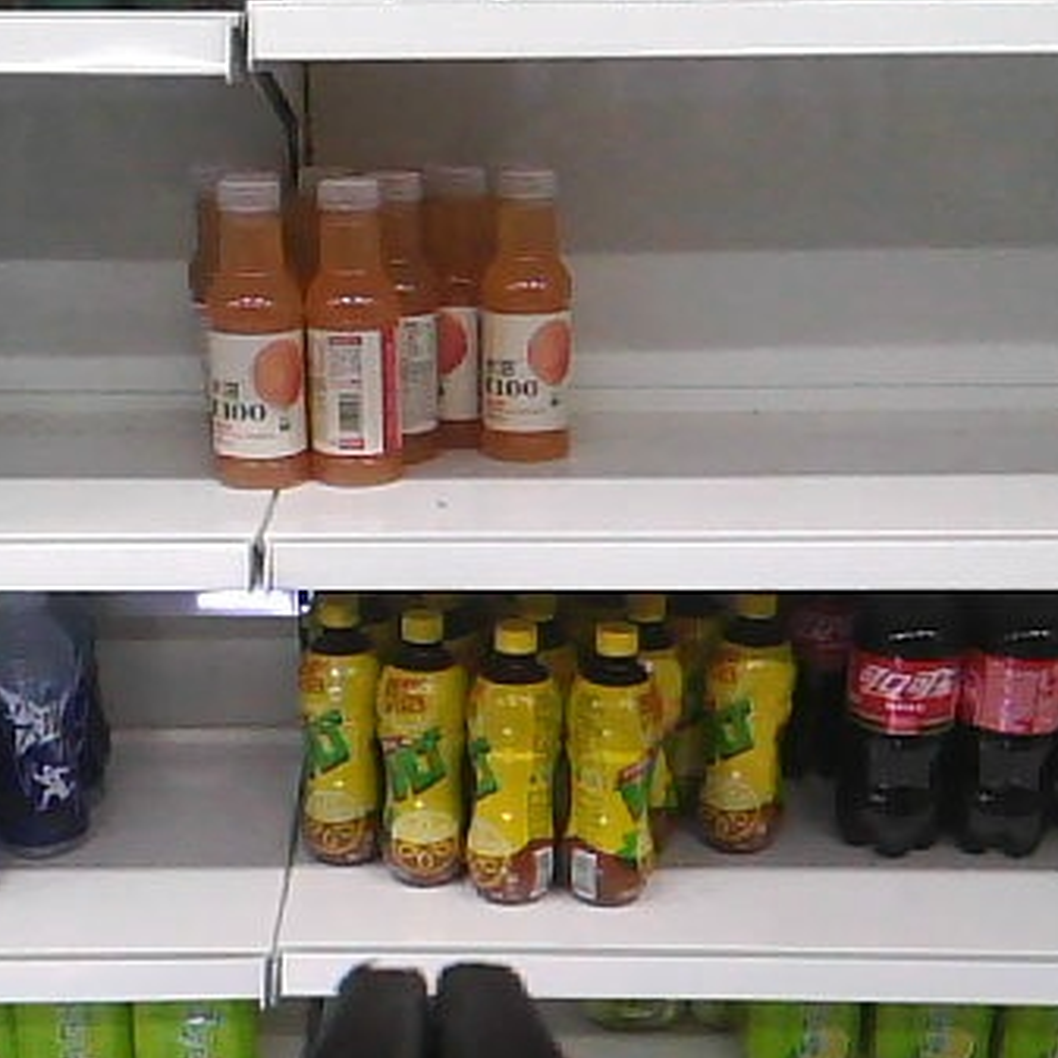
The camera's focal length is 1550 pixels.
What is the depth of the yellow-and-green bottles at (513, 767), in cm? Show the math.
Physical size ≈ 20.6 cm
Opposite edges: (510, 902), (518, 620)
Apparent size = √((518 - 510)² + (902 - 620)²) = 282 px
Distance = focal length · physical size / apparent size = 1550 · 20.6 / 282 = 113.2 cm
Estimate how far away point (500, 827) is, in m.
1.088
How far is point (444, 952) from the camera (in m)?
1.059
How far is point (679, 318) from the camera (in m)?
1.224
